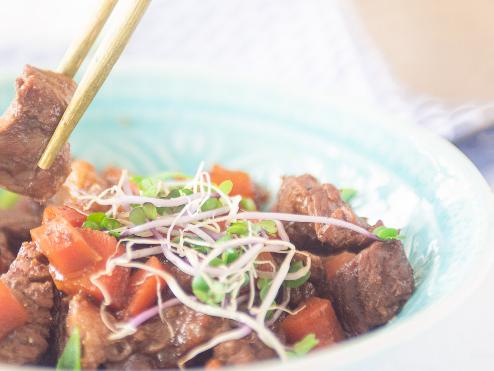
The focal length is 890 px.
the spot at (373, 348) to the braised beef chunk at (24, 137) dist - 14.5 centimetres
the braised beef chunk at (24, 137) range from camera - 31.8 centimetres
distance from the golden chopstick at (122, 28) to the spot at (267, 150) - 11.6 centimetres
